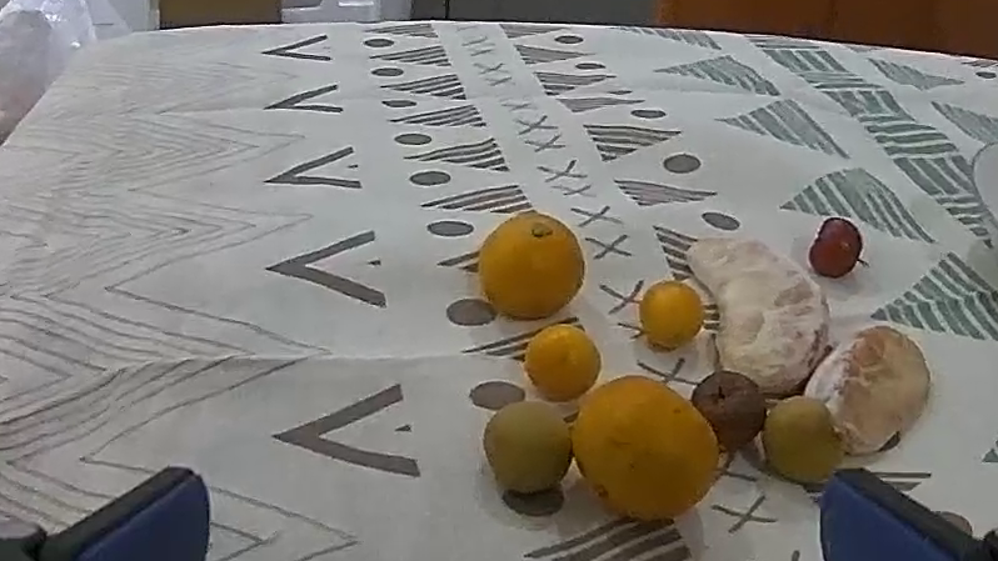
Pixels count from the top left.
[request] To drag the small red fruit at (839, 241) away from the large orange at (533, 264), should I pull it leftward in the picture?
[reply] no
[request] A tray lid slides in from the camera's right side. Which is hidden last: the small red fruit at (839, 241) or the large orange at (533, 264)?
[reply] the large orange
